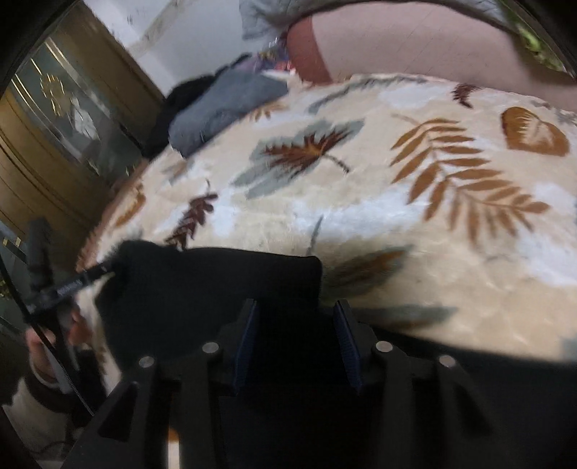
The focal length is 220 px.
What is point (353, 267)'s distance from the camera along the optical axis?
0.474 feet

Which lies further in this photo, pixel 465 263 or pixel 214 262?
pixel 214 262

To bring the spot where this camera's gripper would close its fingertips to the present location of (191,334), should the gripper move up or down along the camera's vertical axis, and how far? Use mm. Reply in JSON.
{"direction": "down", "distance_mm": 27}

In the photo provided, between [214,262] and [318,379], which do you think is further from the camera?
[214,262]

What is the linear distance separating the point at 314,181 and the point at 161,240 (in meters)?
0.217

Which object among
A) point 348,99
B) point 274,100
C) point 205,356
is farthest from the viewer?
point 274,100

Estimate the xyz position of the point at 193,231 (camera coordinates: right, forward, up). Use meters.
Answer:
(-0.118, 0.242, 0.021)

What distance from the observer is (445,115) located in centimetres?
17.6

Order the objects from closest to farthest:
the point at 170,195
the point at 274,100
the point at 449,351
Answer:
the point at 449,351, the point at 170,195, the point at 274,100

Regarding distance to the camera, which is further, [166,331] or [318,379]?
[166,331]

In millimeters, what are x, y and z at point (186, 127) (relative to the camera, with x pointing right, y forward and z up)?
(-207, 346, 234)

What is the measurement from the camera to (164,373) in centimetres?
6.4

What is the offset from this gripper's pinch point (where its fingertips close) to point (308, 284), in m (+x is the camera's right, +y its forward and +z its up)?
(0.008, 0.011, 0.014)

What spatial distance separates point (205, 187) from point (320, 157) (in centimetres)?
16.2

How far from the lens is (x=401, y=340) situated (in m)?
0.107

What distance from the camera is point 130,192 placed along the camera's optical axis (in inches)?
15.12

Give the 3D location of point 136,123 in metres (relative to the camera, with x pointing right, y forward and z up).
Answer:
(-0.788, 0.766, 0.622)

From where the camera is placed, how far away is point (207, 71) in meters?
0.712

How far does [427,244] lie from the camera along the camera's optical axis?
129 millimetres

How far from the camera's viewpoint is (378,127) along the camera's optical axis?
20.6cm

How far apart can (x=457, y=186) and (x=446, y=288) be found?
86 millimetres

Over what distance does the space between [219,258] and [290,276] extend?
0.063m

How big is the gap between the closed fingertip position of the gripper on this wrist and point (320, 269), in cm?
3.2

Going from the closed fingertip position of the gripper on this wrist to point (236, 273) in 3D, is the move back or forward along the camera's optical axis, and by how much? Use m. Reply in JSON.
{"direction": "forward", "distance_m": 0.027}

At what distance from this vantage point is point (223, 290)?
0.153 m

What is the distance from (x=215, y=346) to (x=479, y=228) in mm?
172

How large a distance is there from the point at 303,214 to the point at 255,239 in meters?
0.048
